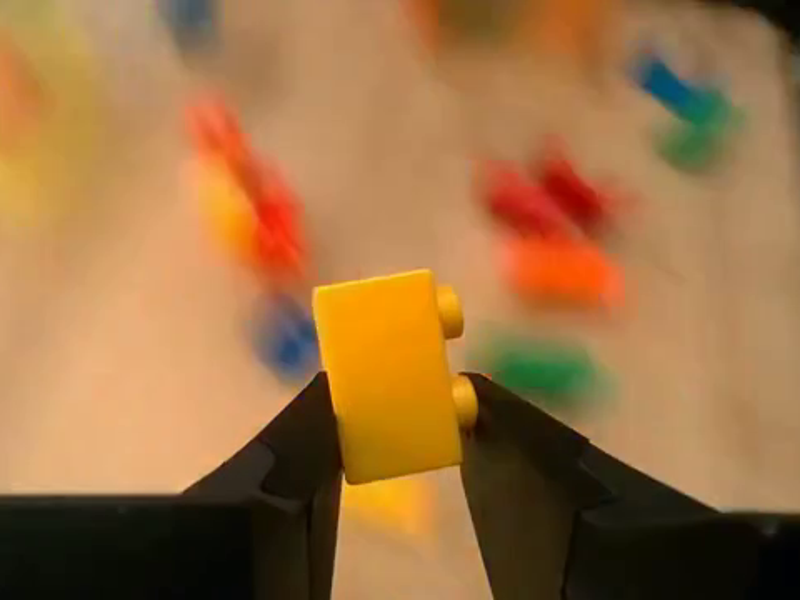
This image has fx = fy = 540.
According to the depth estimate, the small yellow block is 8.7 centimetres from the camera.
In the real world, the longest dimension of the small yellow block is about 3.2 centimetres.
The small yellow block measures 2.0 centimetres across.
